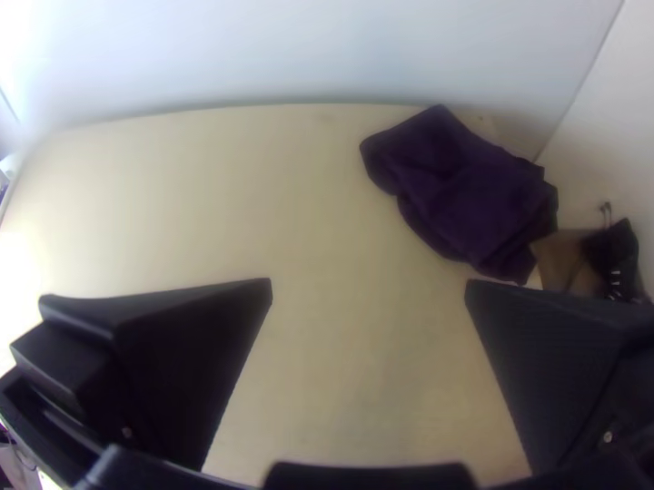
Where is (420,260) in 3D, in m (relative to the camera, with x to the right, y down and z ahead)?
(0.120, 0.022, 0.395)

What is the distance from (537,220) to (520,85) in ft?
1.469

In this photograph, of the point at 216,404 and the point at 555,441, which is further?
the point at 216,404

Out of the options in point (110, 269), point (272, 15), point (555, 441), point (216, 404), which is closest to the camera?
point (555, 441)

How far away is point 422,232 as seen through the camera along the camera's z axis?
0.398m

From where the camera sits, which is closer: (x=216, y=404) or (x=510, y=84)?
(x=216, y=404)

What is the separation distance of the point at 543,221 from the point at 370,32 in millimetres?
457

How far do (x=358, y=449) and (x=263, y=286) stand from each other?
0.302m

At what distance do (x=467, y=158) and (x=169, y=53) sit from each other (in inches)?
25.22

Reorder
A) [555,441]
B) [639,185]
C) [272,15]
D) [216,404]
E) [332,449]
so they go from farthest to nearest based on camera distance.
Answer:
[639,185] > [272,15] > [332,449] > [216,404] > [555,441]

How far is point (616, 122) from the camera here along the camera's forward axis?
1.818 feet

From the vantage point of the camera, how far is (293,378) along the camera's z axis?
34.4 centimetres

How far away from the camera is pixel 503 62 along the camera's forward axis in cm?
49.7

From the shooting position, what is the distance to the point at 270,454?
305 mm

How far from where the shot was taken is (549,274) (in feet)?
3.924

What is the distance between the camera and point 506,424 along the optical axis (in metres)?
0.294

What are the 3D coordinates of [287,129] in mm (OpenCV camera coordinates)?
(-72, -196, 507)

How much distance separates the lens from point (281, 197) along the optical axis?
0.449 m

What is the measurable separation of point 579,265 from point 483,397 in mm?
1392

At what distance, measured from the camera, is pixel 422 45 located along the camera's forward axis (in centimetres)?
50.0

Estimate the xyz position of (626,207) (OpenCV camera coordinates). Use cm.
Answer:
(137.5, -12.7, 94.1)

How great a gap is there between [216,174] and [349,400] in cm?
38.1
